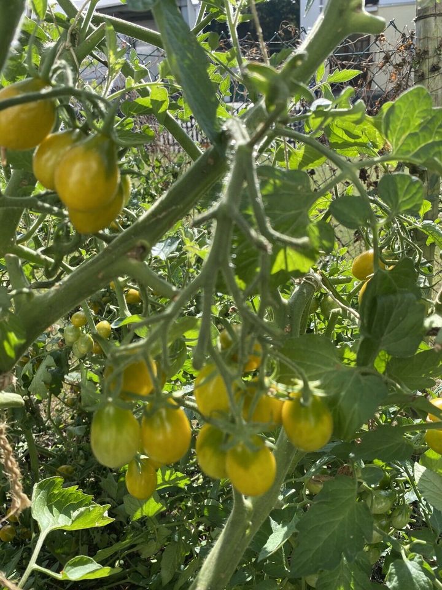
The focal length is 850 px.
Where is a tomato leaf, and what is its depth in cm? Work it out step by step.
Position in the image: (331, 528)
Edge pixels: (299, 576), (355, 485)
Span in pixels = √((355 − 299)² + (576 − 485)²) = 107 px
Real span ≈ 6.7 cm
Depth = focal length × real span ÷ span in pixels = 850 × 6.7 ÷ 107 = 53.2 cm
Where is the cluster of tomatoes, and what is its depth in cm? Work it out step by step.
Position in the image: (210, 440)
Edge pixels: (91, 427), (332, 423)
Span in pixels = √((332 − 91)² + (427 − 423)²) = 241 px
Real span ≈ 11.7 cm
Depth = focal length × real span ÷ span in pixels = 850 × 11.7 ÷ 241 = 41.3 cm
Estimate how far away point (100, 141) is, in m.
0.39
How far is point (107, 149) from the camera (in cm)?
39.3
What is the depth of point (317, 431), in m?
0.41
